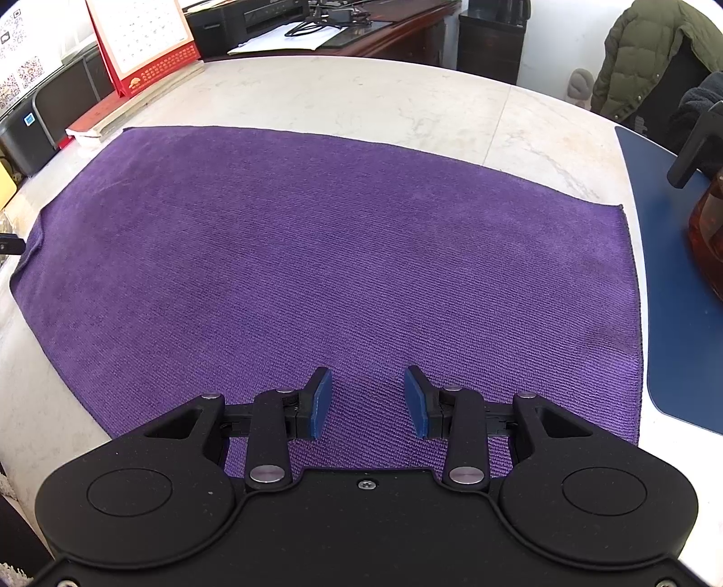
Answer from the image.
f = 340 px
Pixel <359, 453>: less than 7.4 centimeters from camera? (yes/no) no
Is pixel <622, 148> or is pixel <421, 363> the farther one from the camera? pixel <622, 148>
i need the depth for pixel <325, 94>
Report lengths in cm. ~36.3 centimeters
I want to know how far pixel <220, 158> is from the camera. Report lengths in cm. ~29.4 centimeters
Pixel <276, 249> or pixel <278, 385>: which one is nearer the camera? pixel <278, 385>
